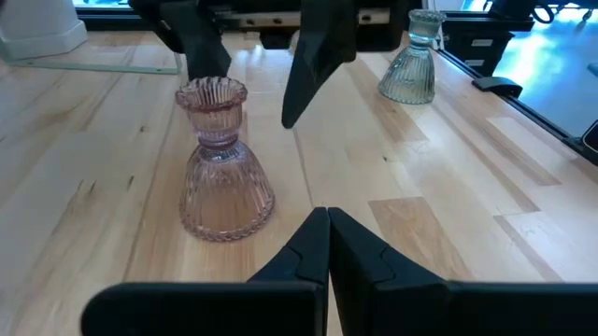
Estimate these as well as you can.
### What's the distance from my viewpoint to pixel column 538, row 61 (mm)? Return JSON.
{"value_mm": 2802}

### Estimate the distance that separates pixel column 114, row 207 and pixel column 99, row 20. Measure in mm. Return JSON.
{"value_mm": 467}

### Give me the depth of pixel column 553, row 40. Measure in mm. Return JSON.
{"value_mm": 3333}

### Pixel column 502, row 33 from pixel column 553, row 40, distance (mm)? Return JSON.
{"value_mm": 3801}

### Who's farther from the camera here, pixel column 502, row 33 or pixel column 92, row 208? Return JSON.
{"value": "pixel column 502, row 33"}

### Distance of pixel column 575, row 109 from the lens (mm)? Return JSON.
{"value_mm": 2048}

